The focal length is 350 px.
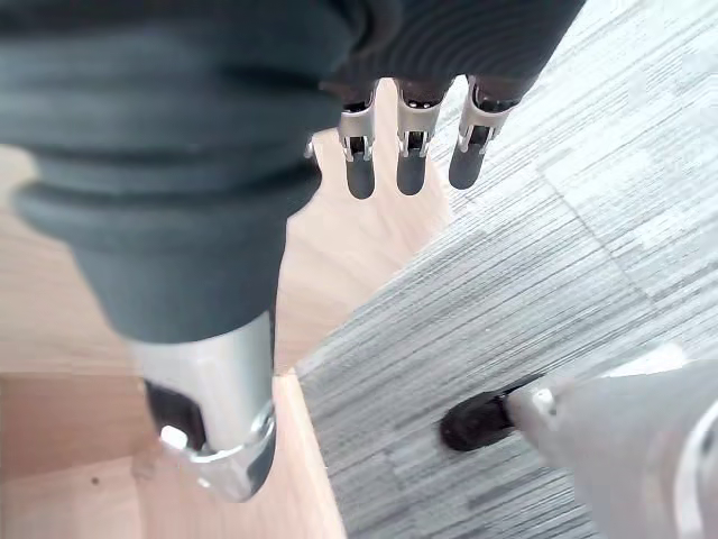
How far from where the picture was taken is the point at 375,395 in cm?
61.4

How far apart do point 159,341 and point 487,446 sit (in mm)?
598

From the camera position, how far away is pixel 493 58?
72mm

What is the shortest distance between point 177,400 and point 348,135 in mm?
119

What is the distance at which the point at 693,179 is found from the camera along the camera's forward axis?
1.669ft

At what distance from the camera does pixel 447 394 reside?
0.574 m

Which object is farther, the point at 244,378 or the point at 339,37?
the point at 244,378

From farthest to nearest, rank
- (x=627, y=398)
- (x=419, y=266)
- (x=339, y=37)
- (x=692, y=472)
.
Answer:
(x=419, y=266) > (x=627, y=398) > (x=692, y=472) > (x=339, y=37)

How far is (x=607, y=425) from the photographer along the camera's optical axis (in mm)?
251

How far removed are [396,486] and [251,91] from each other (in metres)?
0.652

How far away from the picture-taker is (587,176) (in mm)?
552

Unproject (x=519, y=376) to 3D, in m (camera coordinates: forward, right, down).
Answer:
(0.543, 0.272, 0.138)

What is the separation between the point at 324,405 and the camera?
25.21 inches

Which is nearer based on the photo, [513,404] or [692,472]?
[692,472]

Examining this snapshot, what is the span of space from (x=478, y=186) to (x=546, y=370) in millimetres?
314

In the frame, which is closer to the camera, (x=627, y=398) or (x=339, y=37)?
(x=339, y=37)

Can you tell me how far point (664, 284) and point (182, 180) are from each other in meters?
0.662

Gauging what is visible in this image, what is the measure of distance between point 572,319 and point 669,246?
6.54 inches

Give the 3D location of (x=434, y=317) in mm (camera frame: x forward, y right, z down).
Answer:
(598, 157, 52)

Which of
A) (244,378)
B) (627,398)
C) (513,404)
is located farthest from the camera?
(513,404)

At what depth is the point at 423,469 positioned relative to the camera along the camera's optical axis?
1.877 ft

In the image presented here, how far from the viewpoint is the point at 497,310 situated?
56.3 cm

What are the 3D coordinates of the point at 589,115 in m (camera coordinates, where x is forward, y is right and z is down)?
(0.567, 0.395, -0.274)
